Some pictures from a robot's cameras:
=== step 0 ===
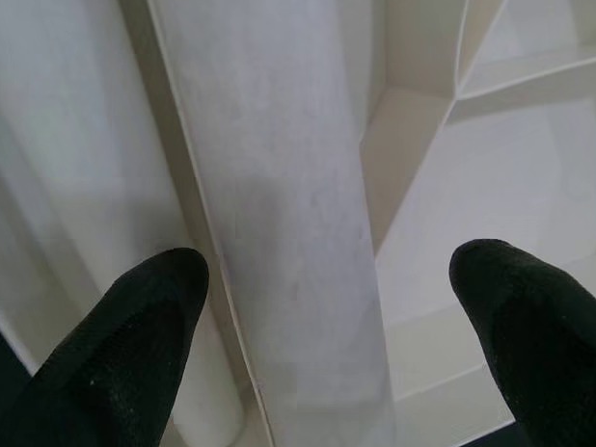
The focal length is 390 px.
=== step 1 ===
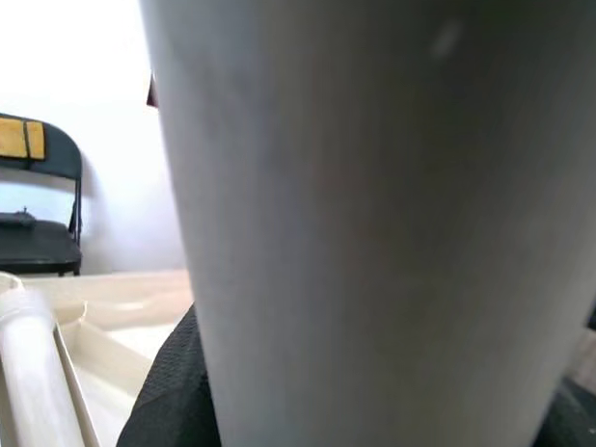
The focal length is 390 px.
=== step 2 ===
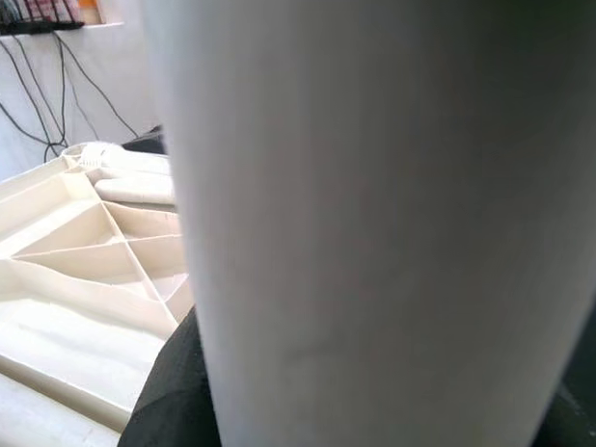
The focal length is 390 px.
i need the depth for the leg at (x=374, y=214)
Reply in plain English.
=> I'd say 0.048 meters.
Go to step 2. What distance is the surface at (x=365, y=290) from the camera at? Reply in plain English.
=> The depth is 0.051 meters.
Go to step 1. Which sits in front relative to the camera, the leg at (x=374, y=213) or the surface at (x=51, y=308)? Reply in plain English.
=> Should be the leg at (x=374, y=213).
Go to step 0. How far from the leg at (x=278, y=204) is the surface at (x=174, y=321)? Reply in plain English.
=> Straight line: 0.032 meters.
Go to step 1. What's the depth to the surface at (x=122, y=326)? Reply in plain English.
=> Depth: 0.388 meters.
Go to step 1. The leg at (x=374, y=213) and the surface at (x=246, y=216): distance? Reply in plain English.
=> Just about 0.016 meters.
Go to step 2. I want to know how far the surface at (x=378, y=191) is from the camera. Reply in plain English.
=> Depth: 0.047 meters.
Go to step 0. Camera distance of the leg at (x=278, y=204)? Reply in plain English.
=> I'd say 0.085 meters.
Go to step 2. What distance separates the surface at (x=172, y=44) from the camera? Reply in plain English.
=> The camera is 0.048 meters from the surface at (x=172, y=44).
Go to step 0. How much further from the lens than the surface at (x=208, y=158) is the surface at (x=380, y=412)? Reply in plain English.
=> Roughly 0.040 meters farther from the camera.
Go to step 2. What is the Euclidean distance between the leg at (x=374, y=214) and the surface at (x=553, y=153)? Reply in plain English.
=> It's about 0.021 meters.
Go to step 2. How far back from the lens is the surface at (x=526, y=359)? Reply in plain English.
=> It's 0.057 meters away.
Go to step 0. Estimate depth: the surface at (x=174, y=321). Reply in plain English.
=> Roughly 0.080 meters from the viewpoint.
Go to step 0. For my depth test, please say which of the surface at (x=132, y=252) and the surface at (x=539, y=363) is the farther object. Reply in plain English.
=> That's the surface at (x=132, y=252).
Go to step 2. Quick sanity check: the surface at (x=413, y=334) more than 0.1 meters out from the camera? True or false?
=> false
